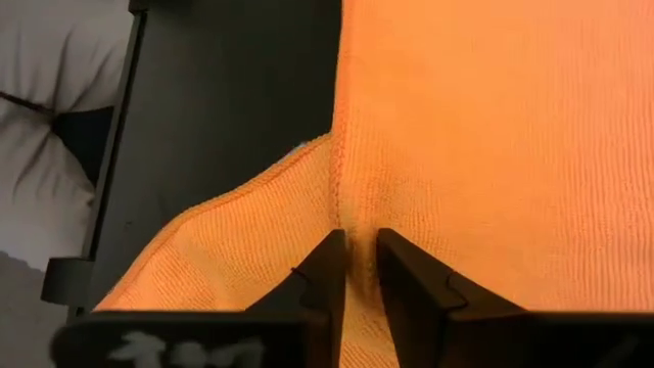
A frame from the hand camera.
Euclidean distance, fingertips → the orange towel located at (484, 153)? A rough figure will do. 59 mm
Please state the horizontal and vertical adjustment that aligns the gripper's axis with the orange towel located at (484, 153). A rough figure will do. right by 48 mm; up by 24 mm
